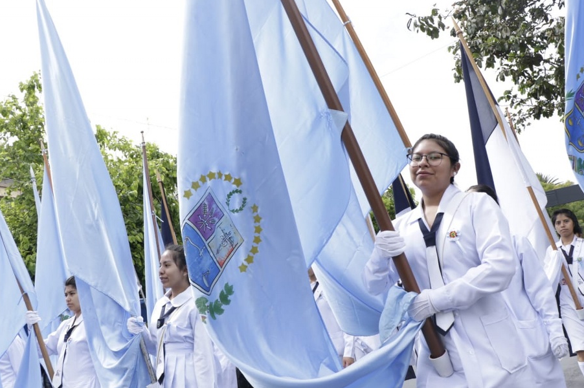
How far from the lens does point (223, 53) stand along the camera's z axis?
3630 mm

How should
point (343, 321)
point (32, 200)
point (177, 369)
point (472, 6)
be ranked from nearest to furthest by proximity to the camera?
point (343, 321) < point (177, 369) < point (472, 6) < point (32, 200)

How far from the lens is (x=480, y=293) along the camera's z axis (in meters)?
3.25

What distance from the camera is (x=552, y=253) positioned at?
7.07m

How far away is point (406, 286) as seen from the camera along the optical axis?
341cm

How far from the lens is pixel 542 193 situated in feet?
24.1

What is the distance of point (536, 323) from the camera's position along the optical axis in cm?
361

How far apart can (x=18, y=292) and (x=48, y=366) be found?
2.73ft

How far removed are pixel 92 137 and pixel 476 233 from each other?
14.6 feet

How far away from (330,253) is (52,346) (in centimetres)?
480

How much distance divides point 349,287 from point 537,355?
1.02 m

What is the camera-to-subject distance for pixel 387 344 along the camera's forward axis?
332cm

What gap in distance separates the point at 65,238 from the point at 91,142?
3.18ft

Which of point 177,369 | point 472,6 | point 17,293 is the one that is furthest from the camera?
point 472,6

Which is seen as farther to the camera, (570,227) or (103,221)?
(570,227)

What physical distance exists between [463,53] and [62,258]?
5939mm

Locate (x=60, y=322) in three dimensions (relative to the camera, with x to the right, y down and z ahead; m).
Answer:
(-3.50, 1.94, 11.12)

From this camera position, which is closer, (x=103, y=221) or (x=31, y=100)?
(x=103, y=221)

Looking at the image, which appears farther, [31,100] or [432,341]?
[31,100]

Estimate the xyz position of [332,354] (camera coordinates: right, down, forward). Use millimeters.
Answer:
(193, 769, 3496)

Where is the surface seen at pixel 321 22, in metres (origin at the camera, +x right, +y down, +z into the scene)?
(0.24, -1.41, 5.99)

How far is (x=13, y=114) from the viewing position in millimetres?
19354

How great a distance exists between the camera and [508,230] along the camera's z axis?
3519 mm
